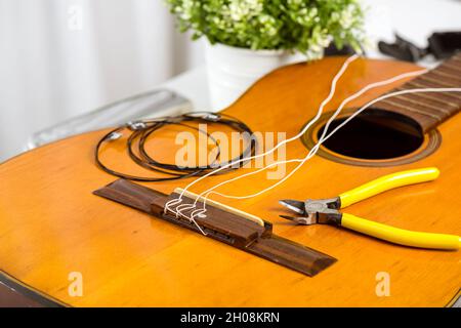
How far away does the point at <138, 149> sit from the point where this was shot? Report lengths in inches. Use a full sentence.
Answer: The depth of the point at <138, 149> is 34.8 in.
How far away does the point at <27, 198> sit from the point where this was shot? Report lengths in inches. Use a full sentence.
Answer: The depth of the point at <27, 198> is 32.2 in.
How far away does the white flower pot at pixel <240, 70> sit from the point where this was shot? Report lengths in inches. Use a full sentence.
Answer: The depth of the white flower pot at pixel <240, 70> is 41.7 in.
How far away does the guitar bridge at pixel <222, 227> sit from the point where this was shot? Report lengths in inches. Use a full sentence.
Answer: The depth of the guitar bridge at pixel <222, 227> is 30.3 in.
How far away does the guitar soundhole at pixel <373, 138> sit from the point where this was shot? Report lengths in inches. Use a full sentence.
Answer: The depth of the guitar soundhole at pixel <373, 138> is 37.8 in.
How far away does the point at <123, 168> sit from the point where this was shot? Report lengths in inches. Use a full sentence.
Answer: The depth of the point at <123, 168> is 33.8 in.
